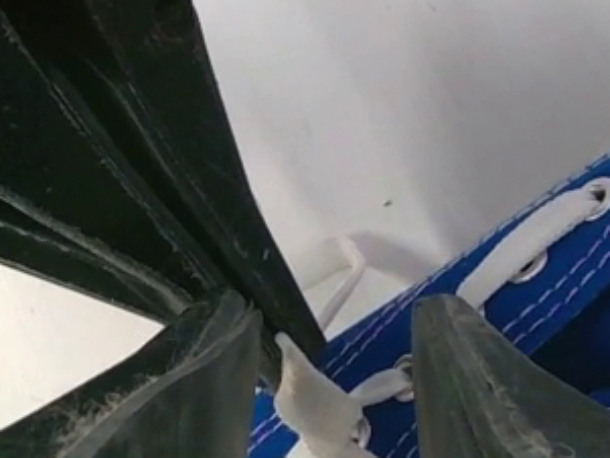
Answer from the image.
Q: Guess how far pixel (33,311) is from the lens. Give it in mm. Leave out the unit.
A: 380
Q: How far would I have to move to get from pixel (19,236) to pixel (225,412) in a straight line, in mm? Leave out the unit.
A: 76
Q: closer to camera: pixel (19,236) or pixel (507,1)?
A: pixel (19,236)
